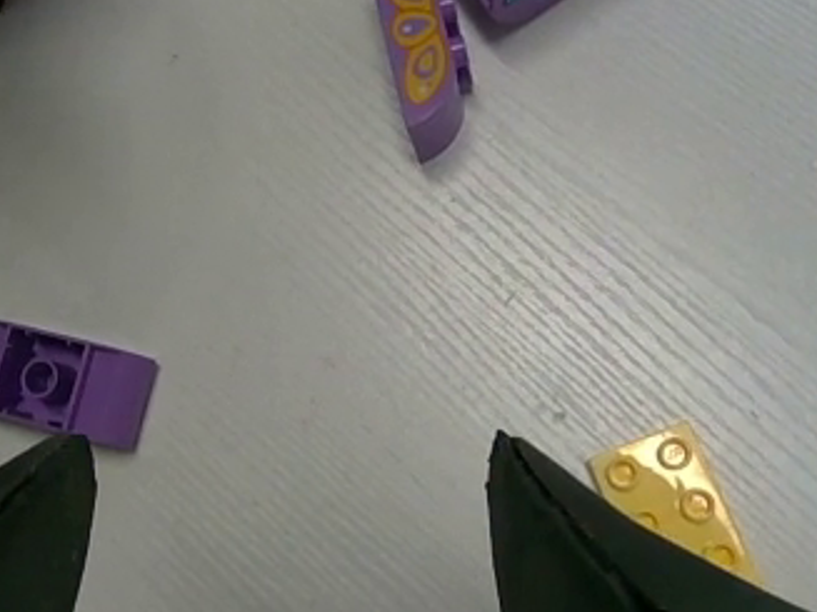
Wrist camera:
If the end effector travels 0.16 metres straight along where it's pointed, does it stop short of the purple brick at <56, 383>? Answer yes or no. -> no
Please say whether the purple brick at <56, 383> lies to the right of the robot's hand. Answer yes or no. -> no
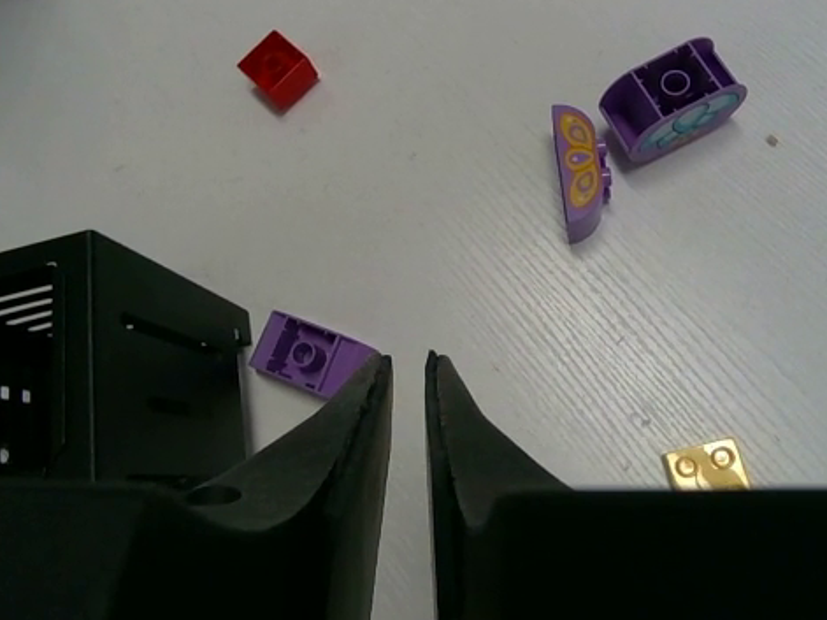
If the end effector travels 0.08 metres straight along where it's pointed, does it stop short of the purple brick at <306, 355>? Answer yes or no. -> yes
Please say whether the purple brick at <306, 355> lies to the right of the robot's hand. Answer yes or no. -> no
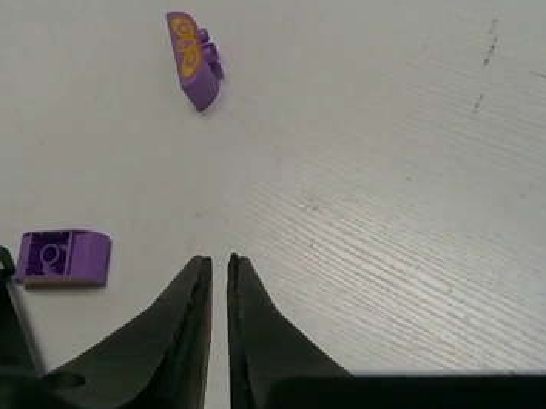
If the end effector travels 0.26 metres straight along where it's pointed, does it stop short of the purple lego at <54, 256>? Answer yes or no. -> no
Please say whether the purple lego at <54, 256> lies to the right of the robot's hand. Answer yes or no. -> no
